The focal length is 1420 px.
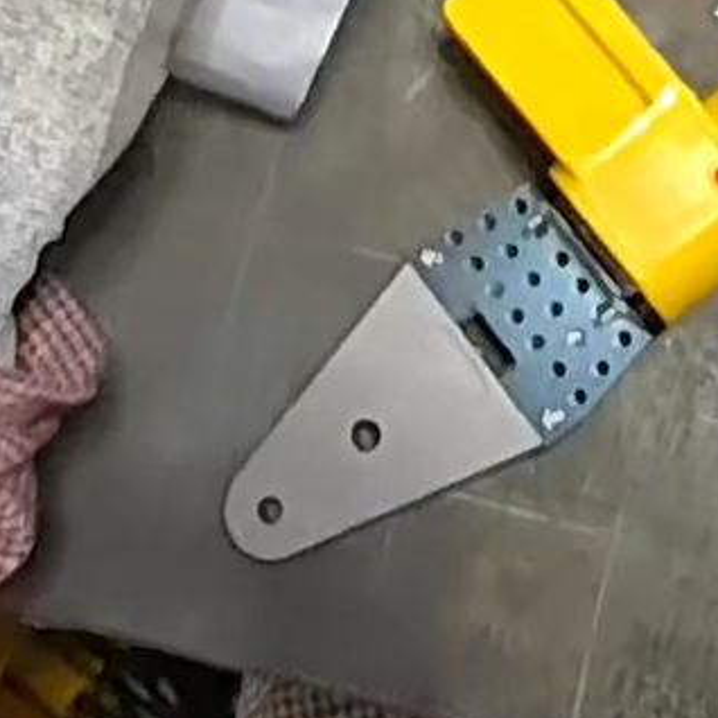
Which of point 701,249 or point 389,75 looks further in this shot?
point 389,75

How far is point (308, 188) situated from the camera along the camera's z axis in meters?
0.46

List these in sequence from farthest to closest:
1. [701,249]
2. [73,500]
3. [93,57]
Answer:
[73,500] > [701,249] > [93,57]

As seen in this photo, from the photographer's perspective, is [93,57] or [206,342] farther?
[206,342]

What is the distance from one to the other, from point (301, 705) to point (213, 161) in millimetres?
301

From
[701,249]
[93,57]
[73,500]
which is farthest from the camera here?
[73,500]

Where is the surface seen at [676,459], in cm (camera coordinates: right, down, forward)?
(9.9, 3.1, 44.1)

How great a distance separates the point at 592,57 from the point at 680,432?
12.2 cm

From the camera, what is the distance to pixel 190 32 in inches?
15.88

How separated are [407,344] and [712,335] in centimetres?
9.7

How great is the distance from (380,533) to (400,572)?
0.01m

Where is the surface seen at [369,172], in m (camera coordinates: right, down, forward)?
(0.003, -0.060, 0.459)

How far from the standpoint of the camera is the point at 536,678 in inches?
17.41

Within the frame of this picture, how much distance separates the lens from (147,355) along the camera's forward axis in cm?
46.4

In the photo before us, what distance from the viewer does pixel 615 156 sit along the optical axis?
1.310 feet

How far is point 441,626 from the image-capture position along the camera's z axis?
0.45 metres

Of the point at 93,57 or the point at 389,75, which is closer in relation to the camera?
the point at 93,57

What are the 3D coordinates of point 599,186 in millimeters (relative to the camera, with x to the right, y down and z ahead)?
(69, -49, 400)

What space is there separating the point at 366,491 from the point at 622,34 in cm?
15.6

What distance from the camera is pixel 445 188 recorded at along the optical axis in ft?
1.50

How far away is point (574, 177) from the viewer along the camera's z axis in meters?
0.40

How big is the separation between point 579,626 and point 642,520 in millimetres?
37

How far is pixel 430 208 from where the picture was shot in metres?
0.46
